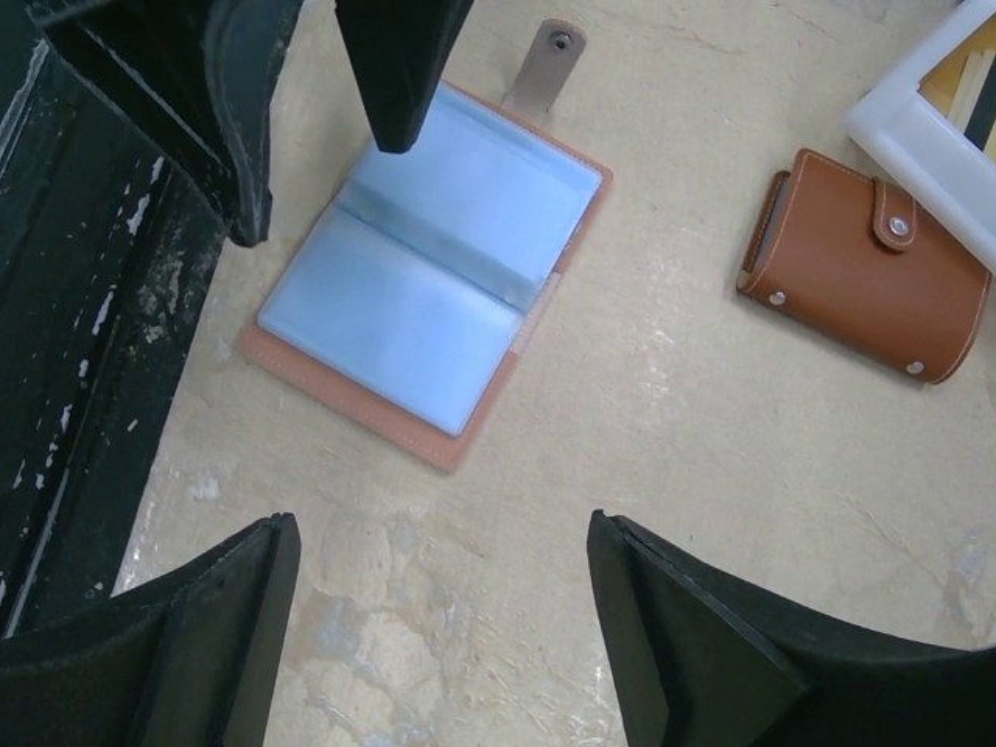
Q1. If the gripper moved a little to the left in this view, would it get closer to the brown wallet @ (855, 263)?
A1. No.

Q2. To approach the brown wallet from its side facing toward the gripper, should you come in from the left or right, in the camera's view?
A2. Left.

